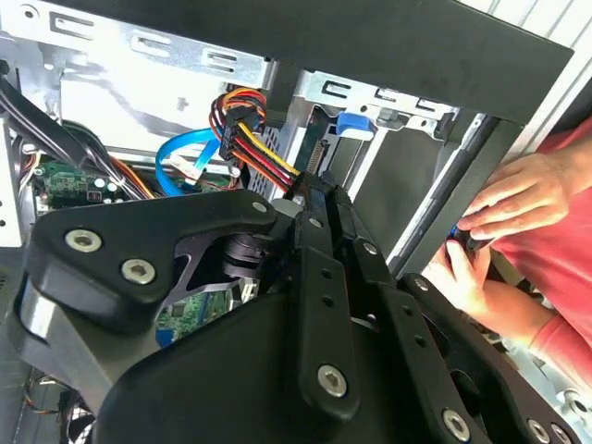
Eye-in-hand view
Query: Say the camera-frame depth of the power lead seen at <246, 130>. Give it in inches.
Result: Its depth is about 6.3 in.
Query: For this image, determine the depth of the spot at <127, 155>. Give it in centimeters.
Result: About 31.0 cm from the camera.
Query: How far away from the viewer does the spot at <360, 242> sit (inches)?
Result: It's roughly 4.9 in from the lens.
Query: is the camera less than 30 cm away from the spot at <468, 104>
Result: yep
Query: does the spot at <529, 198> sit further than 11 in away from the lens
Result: yep
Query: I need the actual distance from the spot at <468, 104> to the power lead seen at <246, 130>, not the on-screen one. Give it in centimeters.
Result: Estimated: 9.9 cm.
